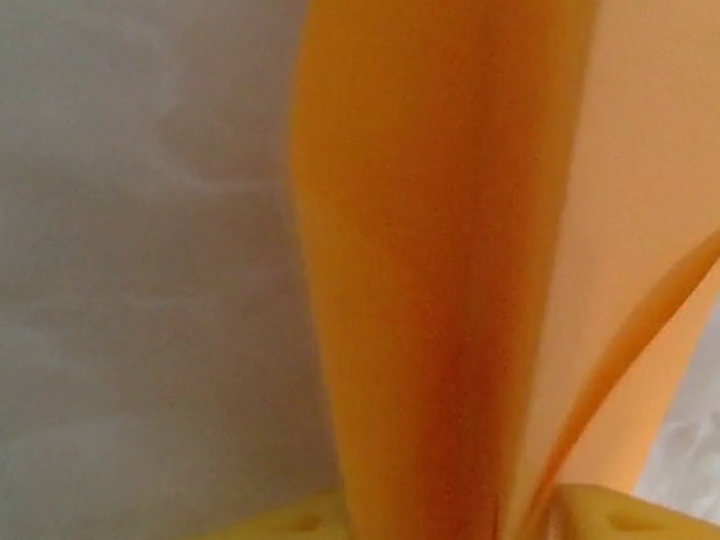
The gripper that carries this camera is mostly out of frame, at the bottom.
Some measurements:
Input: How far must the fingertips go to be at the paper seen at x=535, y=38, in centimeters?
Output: approx 6.8 centimeters
